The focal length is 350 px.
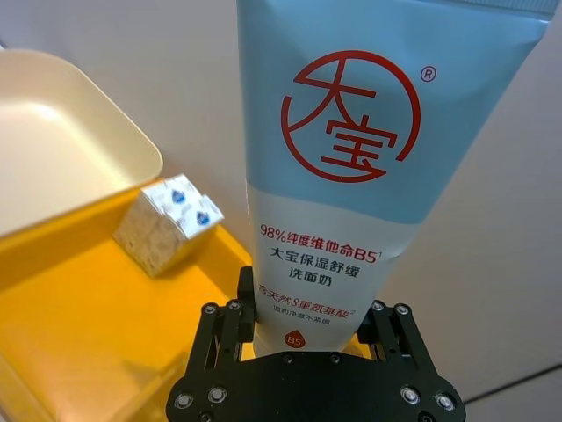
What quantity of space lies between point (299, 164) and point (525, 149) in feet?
0.730

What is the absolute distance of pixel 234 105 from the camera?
1.185ft

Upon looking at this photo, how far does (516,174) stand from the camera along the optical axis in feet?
0.834

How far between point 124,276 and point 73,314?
2.52 inches

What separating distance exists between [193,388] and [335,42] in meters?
0.113

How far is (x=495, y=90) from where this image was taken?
87 millimetres

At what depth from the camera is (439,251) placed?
0.305 meters

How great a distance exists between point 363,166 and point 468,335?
29.4 cm

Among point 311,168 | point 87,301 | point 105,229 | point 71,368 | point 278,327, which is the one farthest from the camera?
point 105,229

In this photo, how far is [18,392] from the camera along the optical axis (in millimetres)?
227

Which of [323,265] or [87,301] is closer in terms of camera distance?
[323,265]

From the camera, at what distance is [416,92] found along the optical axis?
0.087m

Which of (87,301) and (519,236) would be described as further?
(87,301)

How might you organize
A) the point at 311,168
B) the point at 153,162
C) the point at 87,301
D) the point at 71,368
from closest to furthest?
the point at 311,168 < the point at 71,368 < the point at 87,301 < the point at 153,162

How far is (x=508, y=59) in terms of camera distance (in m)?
0.082

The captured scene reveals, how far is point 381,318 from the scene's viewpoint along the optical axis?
0.146 metres

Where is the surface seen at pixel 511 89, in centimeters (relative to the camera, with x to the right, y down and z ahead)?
(16.0, -8.5, 23.8)

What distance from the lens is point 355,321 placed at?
14.0 cm

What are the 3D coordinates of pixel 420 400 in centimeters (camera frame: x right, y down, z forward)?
(4.4, 6.0, 10.8)

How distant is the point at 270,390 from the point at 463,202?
237mm

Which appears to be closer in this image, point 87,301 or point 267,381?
point 267,381

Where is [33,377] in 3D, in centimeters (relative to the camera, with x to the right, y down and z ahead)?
(-21.3, 14.2, 29.2)

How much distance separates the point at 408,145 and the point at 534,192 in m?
0.218
